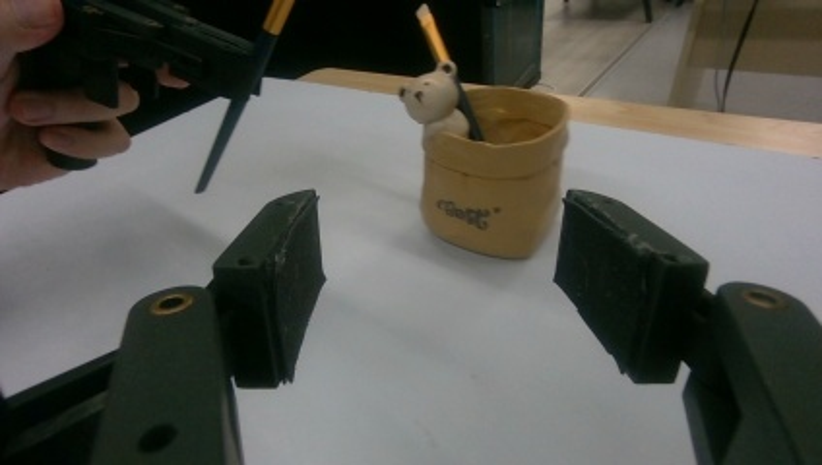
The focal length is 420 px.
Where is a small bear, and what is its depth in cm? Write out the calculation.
Location: (429, 93)
Edges: (406, 109), (458, 98)
Apparent size = sqrt((458 - 406)**2 + (109 - 98)**2) = 53 px
Physical size ~ 2.6 cm
Depth = focal length * physical size / apparent size = 420 * 2.6 / 53 = 20.6 cm
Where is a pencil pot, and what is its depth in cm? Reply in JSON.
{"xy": [489, 202], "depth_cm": 22.1}
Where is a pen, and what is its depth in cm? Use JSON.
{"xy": [266, 33], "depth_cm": 19.1}
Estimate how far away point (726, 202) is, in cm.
26.1
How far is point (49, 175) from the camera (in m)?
0.253
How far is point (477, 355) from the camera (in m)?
0.201
